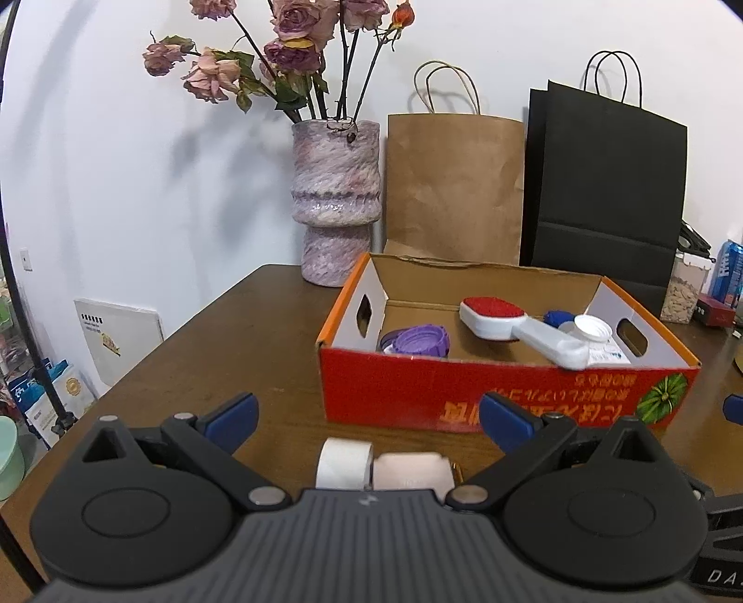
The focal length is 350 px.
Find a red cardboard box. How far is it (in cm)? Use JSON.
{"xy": [399, 390], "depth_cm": 23.4}
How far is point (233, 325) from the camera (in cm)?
39.9
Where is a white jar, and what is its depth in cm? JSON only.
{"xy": [587, 331], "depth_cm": 27.5}
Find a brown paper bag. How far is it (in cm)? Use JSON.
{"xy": [454, 185], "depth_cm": 46.4}
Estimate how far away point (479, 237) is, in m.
0.473
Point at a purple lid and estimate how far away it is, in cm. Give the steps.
Position in the image: (418, 341)
Endpoints: (396, 337), (449, 341)
Span in pixels = sqrt((449 - 396)**2 + (341 - 337)**2) = 53 px
Actual span ~ 5.2 cm
Depth = focal length * actual span / span in pixels = 350 * 5.2 / 53 = 34.3 cm
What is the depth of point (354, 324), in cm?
30.1
